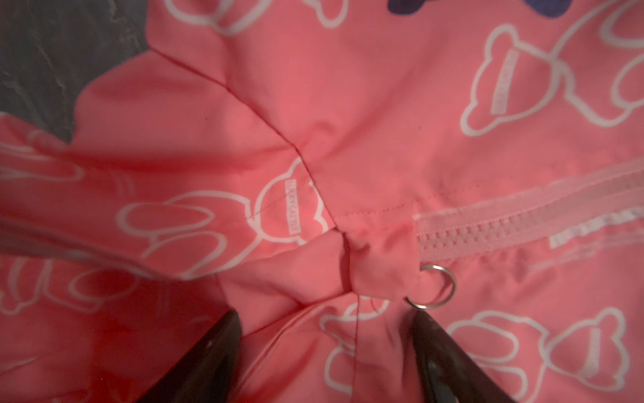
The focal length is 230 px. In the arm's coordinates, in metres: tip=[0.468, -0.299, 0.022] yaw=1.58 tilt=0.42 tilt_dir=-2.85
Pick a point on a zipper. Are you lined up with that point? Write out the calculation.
Zipper: pixel (501, 223)
Where the gripper would land: (323, 324)
Error right in the picture ~ 0.063 m
Error up in the picture ~ 0.042 m
Picture right, in the arm's axes = (cos(yaw), sin(yaw)) = (cos(1.58), sin(1.58)) = (-0.009, 1.000)
Picture up, in the arm's axes = (-sin(yaw), cos(yaw)) = (-1.000, -0.009)
Move = error right * picture right + error up * picture up = 0.063 * (-0.009, 1.000) + 0.042 * (-1.000, -0.009) = (-0.043, 0.063) m
New position = tip + move = (0.468, -0.299) + (-0.043, 0.063) = (0.425, -0.236) m
Distance to move = sqrt((-0.043)**2 + 0.063**2) = 0.076 m
Lined up (within 0.02 m)? 0.076 >= 0.02, so no
